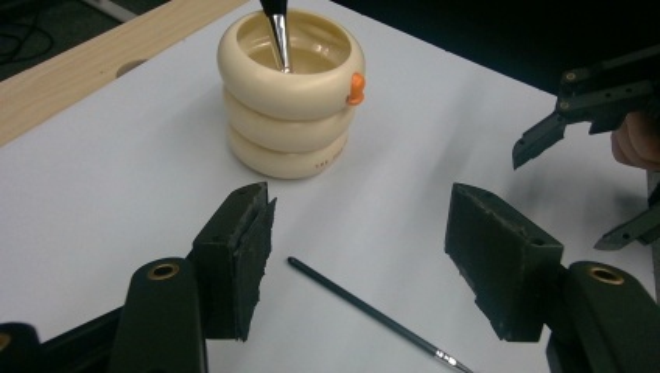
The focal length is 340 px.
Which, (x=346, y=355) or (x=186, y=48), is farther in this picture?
(x=186, y=48)

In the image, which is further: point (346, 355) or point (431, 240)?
point (431, 240)

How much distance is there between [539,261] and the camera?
0.224 ft

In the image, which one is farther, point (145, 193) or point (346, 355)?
point (145, 193)

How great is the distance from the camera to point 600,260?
278mm

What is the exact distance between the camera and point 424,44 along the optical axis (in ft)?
1.414

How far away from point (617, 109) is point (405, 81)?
0.670 feet

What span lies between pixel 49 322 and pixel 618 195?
0.470 meters

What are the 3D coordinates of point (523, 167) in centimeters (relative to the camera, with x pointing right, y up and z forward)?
(19.1, 1.8, 32.9)

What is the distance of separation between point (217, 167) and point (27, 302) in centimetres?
14.3

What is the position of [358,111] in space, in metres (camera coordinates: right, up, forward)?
(0.030, 0.075, 0.339)

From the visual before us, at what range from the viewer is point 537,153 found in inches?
9.17

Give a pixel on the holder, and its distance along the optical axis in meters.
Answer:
(291, 92), 0.205 meters

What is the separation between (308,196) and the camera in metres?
0.270

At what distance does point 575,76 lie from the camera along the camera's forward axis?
223 mm

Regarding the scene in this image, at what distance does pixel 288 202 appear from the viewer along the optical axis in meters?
0.264

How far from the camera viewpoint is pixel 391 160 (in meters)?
0.306

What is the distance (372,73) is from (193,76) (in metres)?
0.190
